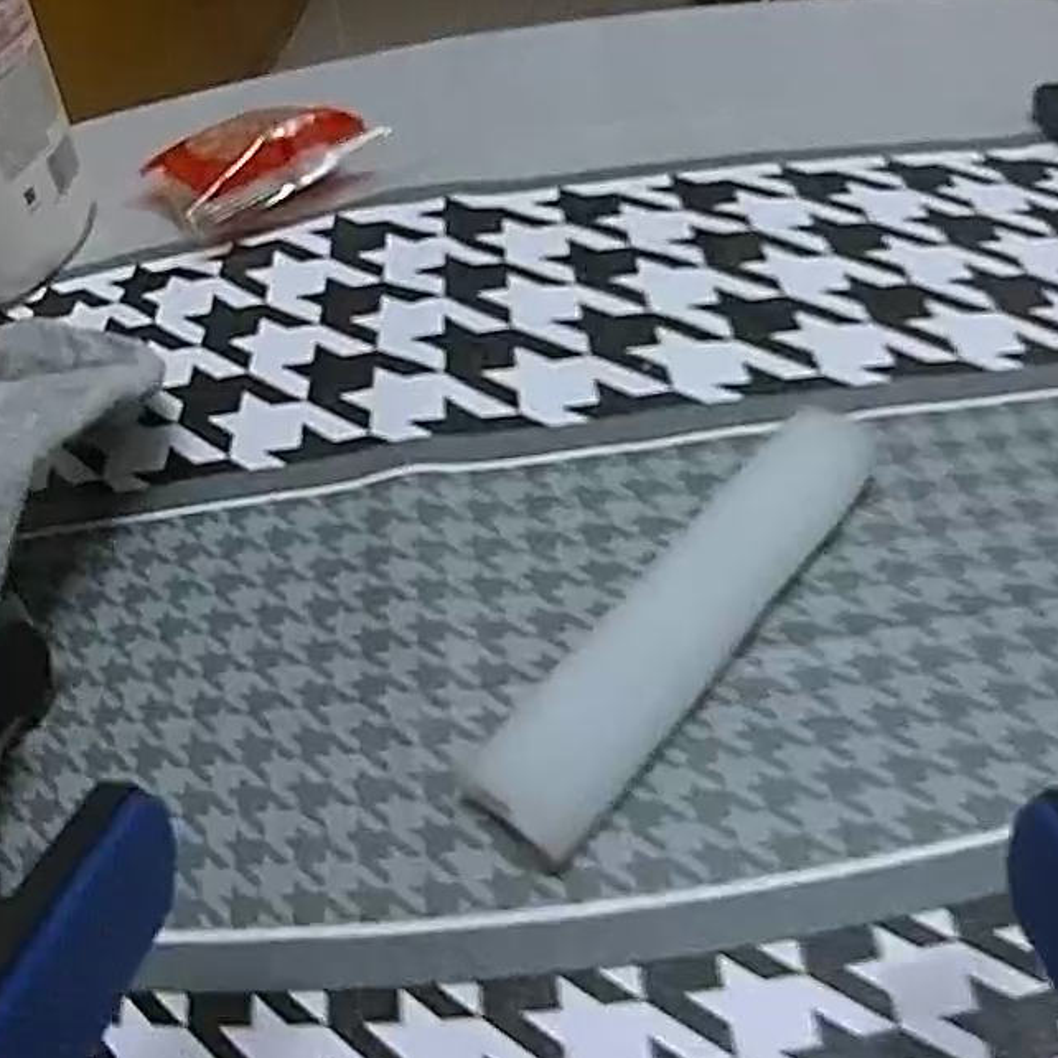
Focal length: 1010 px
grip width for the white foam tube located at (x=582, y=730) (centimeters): 2
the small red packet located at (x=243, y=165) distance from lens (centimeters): 30
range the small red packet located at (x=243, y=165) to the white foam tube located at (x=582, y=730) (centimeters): 23
